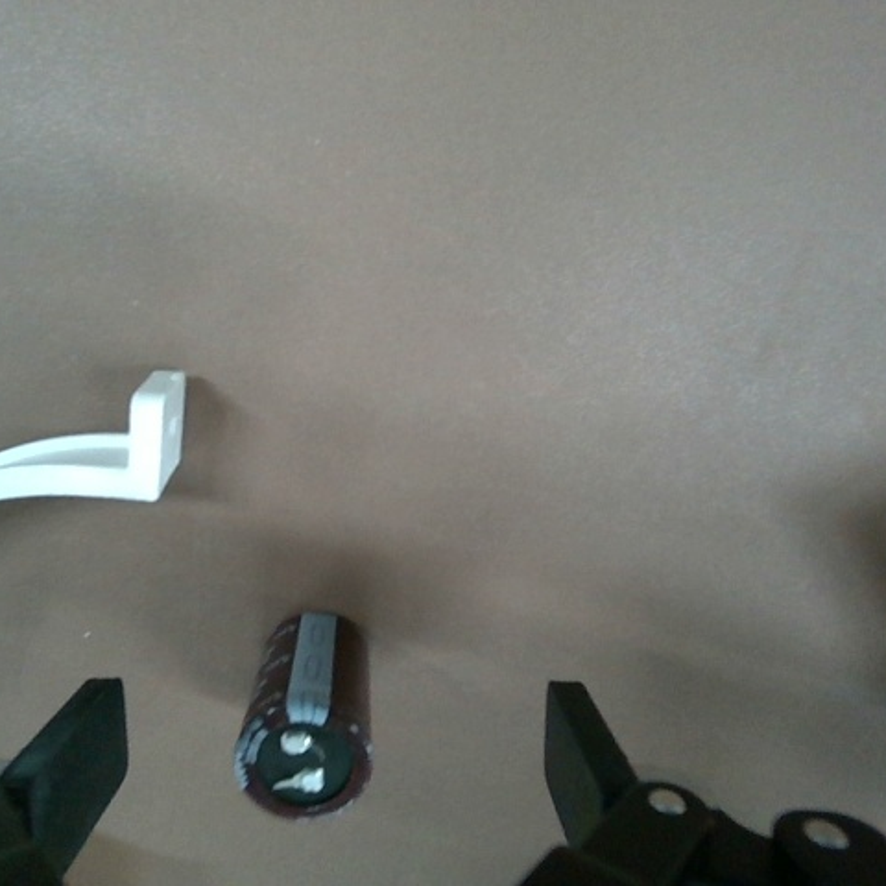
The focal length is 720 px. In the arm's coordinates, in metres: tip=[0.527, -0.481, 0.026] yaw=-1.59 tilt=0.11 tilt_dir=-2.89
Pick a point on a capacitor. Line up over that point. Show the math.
Capacitor: at (307, 715)
Spot straight below the gripper: (335, 721)
Error right in the image ≈ -0.005 m
Error up in the image ≈ 0.010 m
Image right, in the arm's axes = (cos(yaw), sin(yaw)) = (cos(-1.59), sin(-1.59)) = (-0.019, -1.000)
Image up, in the arm's axes = (-sin(yaw), cos(yaw)) = (1.000, -0.019)
Move = error right * image right + error up * image up = -0.005 * (-0.019, -1.000) + 0.010 * (1.000, -0.019) = (0.010, 0.005) m
New position = tip + move = (0.527, -0.481) + (0.010, 0.005) = (0.537, -0.476) m
Length of the move = sqrt(0.010^2 + 0.005^2) = 0.011 m
Lined up before the move (within 0.02 m)? 0.011 < 0.02, so yes
